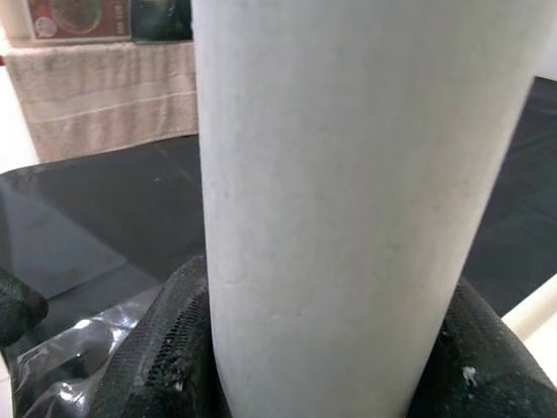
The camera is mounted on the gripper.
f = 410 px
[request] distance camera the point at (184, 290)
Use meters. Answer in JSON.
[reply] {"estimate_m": 0.070}
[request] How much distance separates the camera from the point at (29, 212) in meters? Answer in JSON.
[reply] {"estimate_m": 0.343}
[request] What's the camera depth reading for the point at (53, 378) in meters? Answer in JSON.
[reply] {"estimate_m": 0.221}
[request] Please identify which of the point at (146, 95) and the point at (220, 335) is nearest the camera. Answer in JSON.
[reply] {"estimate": "point at (220, 335)"}
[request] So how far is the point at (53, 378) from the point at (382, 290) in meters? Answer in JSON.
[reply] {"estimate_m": 0.234}
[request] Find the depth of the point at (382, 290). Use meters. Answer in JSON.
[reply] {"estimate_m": 0.051}
